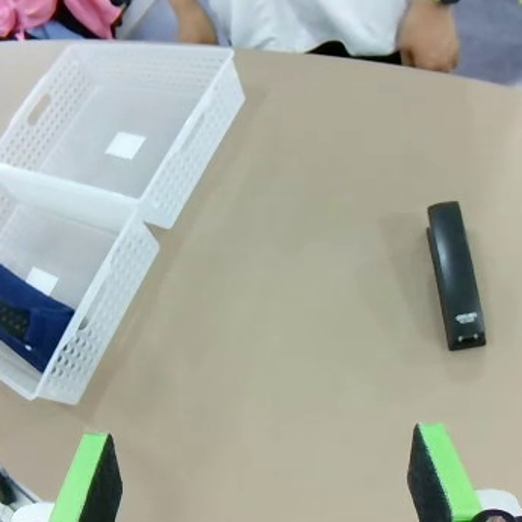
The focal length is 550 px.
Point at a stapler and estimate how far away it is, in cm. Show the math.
Position in the image: (454, 277)
Opposite edges: (441, 203), (468, 348)
Span in pixels = sqrt((468 - 441)**2 + (348 - 203)**2) = 147 px
Real span ~ 12.1 cm
Depth = focal length * real span / span in pixels = 550 * 12.1 / 147 = 45.3 cm
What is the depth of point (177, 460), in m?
0.481
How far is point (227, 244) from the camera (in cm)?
56.1
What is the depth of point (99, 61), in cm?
70.2
